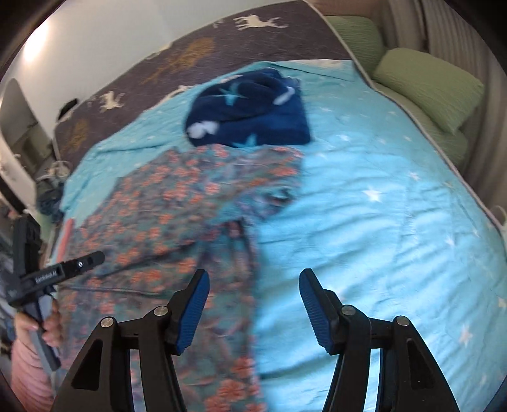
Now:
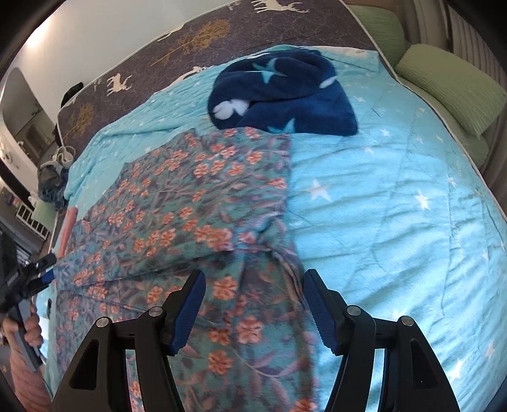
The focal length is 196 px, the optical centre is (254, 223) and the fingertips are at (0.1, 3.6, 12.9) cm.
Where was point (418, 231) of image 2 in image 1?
[361, 220]
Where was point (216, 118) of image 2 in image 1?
[191, 137]
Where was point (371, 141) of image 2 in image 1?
[327, 147]
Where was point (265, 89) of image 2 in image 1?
[229, 110]
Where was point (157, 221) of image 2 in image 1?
[146, 226]
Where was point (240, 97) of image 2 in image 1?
[210, 118]
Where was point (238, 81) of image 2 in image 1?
[207, 105]
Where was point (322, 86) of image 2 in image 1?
[277, 104]
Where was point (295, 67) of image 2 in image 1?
[253, 89]
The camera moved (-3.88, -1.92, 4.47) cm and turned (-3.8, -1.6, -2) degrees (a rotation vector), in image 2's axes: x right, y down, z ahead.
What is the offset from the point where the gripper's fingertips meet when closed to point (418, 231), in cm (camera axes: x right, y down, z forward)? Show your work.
Same point in image 1: (361, 220)
Lens distortion: too large to triangulate
Estimated depth ≈ 14.2 cm
Right of the camera ≈ 16.0 cm
Down from the camera ≈ 0.8 cm
Offset = (right, down, depth) − fingertips = (16.0, 0.8, 14.2) − (0.1, 3.6, 12.9) = (15.9, -2.8, 1.3) cm
Would closing now pinch that exact spot? no
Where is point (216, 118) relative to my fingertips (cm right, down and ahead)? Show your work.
Same point in image 1: (191, 137)
Lens distortion: too large to triangulate
Estimated depth ≈ 24.2 cm
Right of the camera ≈ -5.3 cm
Down from the camera ≈ -14.7 cm
Offset = (right, down, depth) − fingertips = (-5.3, -14.7, 24.2) − (0.1, 3.6, 12.9) = (-5.4, -18.3, 11.3) cm
Would closing now pinch that exact spot? no
